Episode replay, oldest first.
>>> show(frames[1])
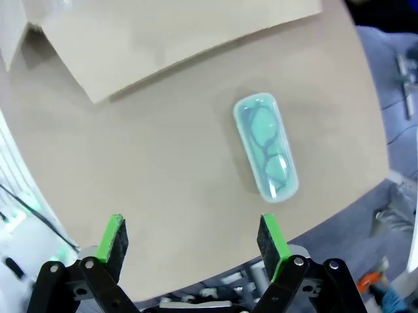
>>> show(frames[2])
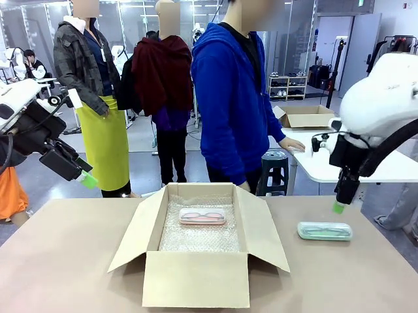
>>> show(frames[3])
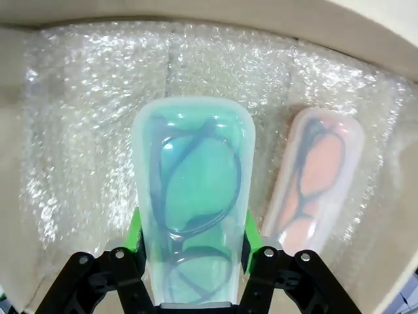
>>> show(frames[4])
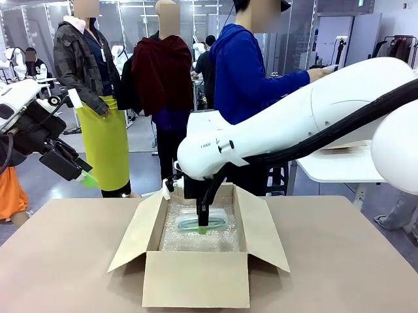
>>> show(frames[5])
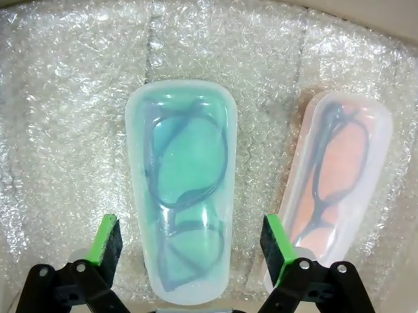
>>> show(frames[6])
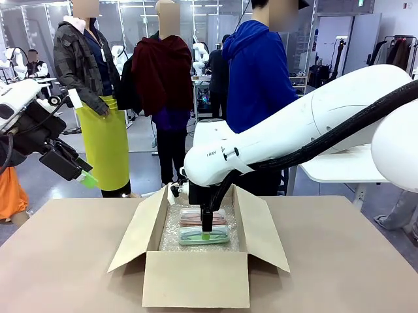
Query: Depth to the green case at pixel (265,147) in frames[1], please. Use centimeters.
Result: Its depth is about 31.4 cm.
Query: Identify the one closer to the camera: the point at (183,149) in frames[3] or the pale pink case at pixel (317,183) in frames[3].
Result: The point at (183,149) in frames[3] is closer.
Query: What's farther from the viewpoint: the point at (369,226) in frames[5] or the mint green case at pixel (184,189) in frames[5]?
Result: I'd go with the point at (369,226) in frames[5].
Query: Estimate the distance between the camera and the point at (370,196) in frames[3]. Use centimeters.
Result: The camera is 19.1 cm from the point at (370,196) in frames[3].
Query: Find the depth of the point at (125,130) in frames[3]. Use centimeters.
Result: 17.2 cm or so.
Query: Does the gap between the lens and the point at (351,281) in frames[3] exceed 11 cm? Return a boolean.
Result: true
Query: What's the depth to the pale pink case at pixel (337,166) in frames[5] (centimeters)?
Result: 14.0 cm, roughly.
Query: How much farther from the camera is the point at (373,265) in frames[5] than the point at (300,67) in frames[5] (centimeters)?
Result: That's about 3.8 cm.
